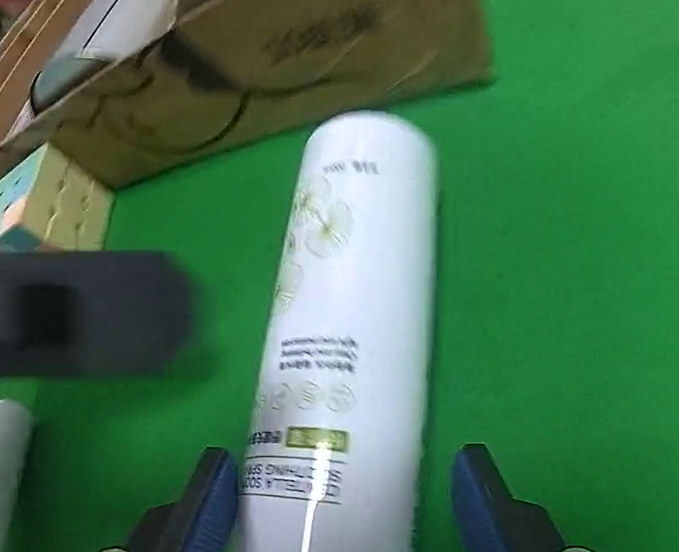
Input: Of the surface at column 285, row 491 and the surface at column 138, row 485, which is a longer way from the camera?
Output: surface at column 138, row 485
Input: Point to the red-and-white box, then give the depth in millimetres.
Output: no red-and-white box in view
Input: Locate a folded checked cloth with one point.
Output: not in frame
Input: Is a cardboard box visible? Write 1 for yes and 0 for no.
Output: 1
